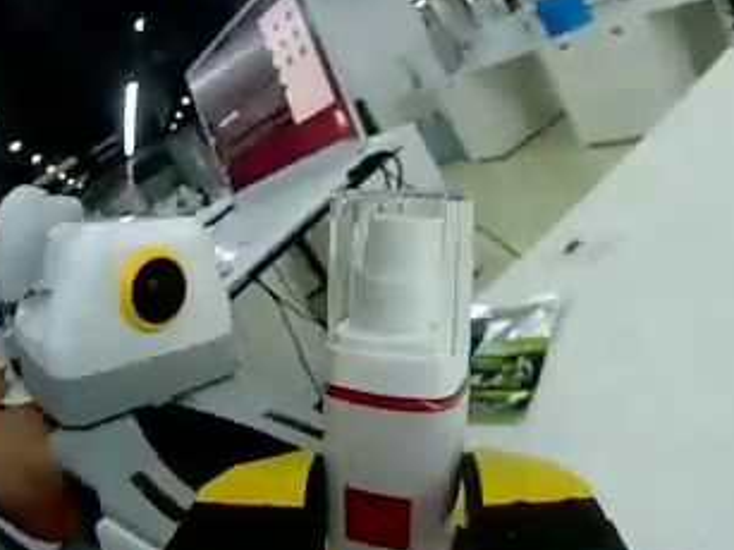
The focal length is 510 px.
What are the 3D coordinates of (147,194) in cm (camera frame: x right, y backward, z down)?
(-212.2, -450.7, -73.5)

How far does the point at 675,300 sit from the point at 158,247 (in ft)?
1.222

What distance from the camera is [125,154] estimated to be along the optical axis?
438.3 cm

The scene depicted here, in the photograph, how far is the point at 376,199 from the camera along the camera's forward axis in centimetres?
11.1

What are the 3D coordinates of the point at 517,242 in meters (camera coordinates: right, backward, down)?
(0.724, -2.363, -0.150)

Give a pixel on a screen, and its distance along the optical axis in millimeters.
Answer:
[276,89], 608 millimeters

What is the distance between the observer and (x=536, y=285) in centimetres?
49.6

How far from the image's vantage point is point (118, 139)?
4333mm

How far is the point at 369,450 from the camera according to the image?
0.339 feet

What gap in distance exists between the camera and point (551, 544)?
7.0 centimetres

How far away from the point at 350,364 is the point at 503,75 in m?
3.863

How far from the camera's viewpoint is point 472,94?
3.543 m

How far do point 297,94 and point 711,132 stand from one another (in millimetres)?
556

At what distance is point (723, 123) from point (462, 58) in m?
3.471

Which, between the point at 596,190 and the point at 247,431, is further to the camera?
the point at 596,190

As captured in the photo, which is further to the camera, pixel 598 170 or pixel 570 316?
pixel 598 170

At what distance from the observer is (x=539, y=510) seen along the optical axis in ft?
0.263

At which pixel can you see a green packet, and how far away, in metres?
(512,345), 0.428 metres
